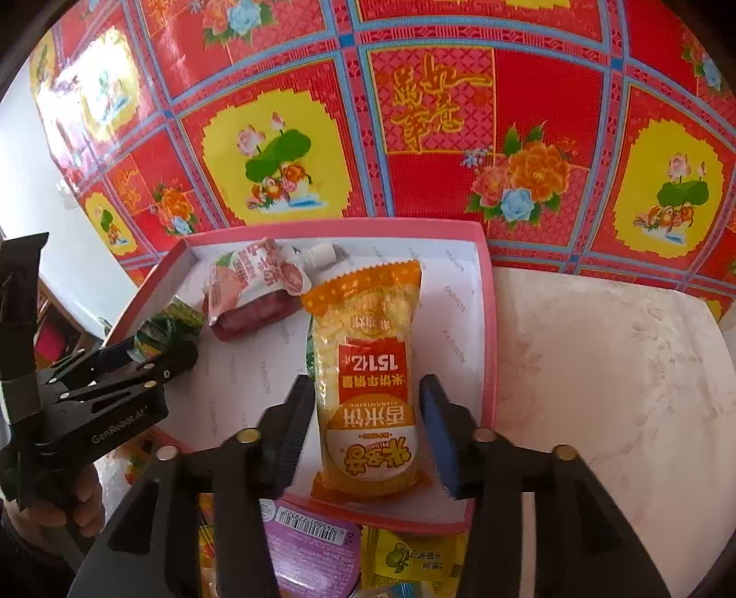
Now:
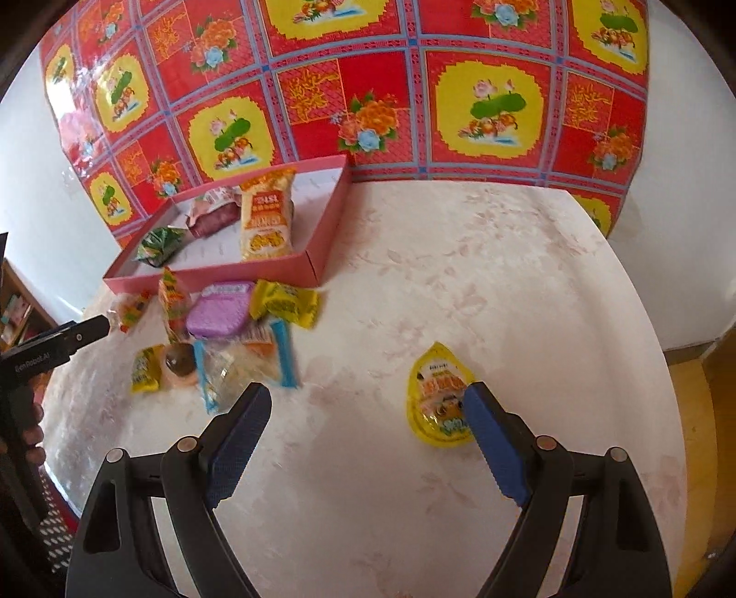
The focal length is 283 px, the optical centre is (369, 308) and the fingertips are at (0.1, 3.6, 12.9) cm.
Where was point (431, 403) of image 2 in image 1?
out of view
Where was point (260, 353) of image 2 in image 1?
out of view
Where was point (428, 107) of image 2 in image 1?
[614, 174]
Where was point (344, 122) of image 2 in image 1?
[486, 167]
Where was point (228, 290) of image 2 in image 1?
[305, 529]
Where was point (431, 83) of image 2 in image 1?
[627, 140]
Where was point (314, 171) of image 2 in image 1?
[419, 239]
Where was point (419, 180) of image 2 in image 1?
[566, 273]
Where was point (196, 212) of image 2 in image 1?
[218, 298]
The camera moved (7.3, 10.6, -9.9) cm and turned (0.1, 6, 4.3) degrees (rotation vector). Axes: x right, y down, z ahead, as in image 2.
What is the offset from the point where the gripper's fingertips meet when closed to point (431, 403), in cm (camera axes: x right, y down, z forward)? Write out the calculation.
Match in image 1: out of view, so can't triangulate
Depth by eye ≈ 11.1 cm
Right of the camera ≈ 2.6 cm
Down from the camera ≈ 3.9 cm
From the fingertips = (right, down, depth) - fingertips = (2.6, 3.9, 11.1) - (0.1, 3.6, 12.9) = (2.5, 0.3, -1.8) cm
If I closed now, would that point be between the fingertips? maybe
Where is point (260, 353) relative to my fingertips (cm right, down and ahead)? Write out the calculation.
Match in image 1: out of view, so can't triangulate
Depth by eye ≈ 14.7 cm
Right of the camera ≈ -6.0 cm
Down from the camera ≈ 2.5 cm
From the fingertips = (right, down, depth) - fingertips = (-6.0, 2.5, 14.7) - (0.1, 3.6, 12.9) = (-6.1, -1.1, 1.8) cm
If I closed now, would that point be between the fingertips? no
